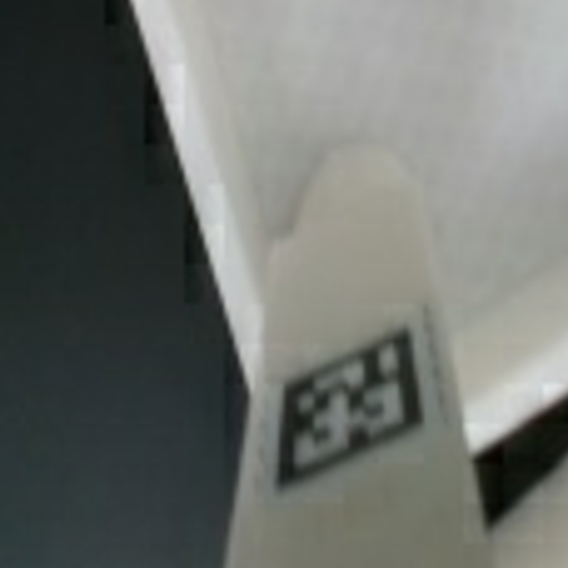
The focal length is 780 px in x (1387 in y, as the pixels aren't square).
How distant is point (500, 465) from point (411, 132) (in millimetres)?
57

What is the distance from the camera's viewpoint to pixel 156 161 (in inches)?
7.55

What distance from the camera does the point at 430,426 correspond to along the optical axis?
0.308 feet

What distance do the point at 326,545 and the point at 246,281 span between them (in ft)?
0.243

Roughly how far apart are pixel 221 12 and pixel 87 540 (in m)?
0.089

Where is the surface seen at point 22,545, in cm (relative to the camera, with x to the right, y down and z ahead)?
(-6.9, 3.9, 21.6)

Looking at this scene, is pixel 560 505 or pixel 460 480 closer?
pixel 460 480

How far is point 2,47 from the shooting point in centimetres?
18.9

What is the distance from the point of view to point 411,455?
0.091m

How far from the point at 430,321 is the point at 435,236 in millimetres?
77

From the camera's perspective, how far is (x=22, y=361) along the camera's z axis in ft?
0.673

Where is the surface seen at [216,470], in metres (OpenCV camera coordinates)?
(-0.018, 0.028, 0.208)

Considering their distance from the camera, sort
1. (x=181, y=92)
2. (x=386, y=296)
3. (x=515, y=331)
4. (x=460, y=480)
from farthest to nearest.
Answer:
(x=515, y=331) > (x=181, y=92) > (x=386, y=296) > (x=460, y=480)

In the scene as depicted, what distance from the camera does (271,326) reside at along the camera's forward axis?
0.131 metres

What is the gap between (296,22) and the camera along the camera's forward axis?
7.13 inches

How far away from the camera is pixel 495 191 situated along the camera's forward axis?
18.4 cm

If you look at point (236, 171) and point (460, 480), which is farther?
point (236, 171)

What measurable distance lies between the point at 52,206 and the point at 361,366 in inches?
4.33

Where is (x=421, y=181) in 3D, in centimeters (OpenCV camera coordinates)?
(3.2, -1.4, 18.5)

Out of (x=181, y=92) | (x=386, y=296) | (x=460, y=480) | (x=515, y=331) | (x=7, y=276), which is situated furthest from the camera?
(x=7, y=276)

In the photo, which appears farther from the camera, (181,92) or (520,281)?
(520,281)

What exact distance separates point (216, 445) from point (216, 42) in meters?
0.060

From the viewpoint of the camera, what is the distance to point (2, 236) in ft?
0.651
